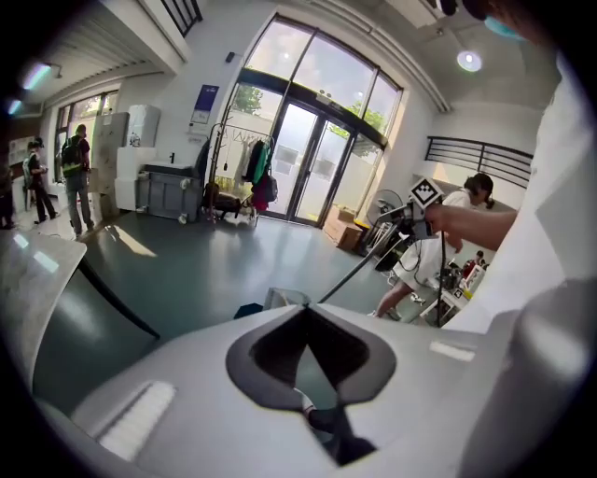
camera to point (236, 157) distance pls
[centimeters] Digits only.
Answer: 202.3
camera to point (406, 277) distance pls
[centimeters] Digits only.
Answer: 97.1
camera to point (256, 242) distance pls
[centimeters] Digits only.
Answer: 193.6
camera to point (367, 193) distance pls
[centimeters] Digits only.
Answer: 327.9
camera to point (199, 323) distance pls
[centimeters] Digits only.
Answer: 73.2
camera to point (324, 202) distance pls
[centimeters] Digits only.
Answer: 312.9
